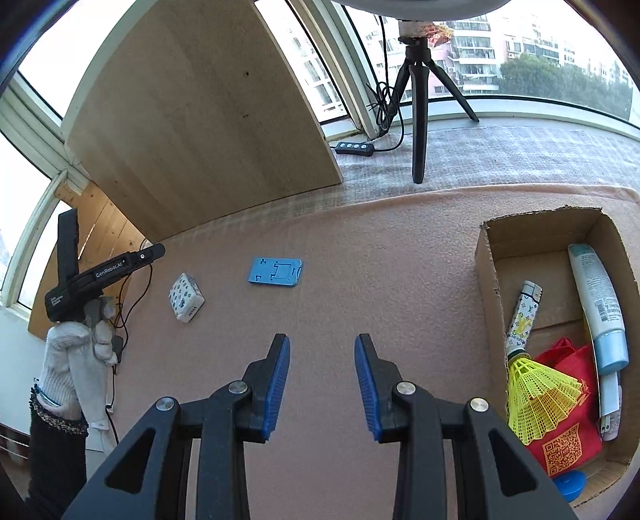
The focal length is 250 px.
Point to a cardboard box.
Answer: <485, 280>
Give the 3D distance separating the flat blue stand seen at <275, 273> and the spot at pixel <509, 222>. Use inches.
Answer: They're about 10.7 inches apart.
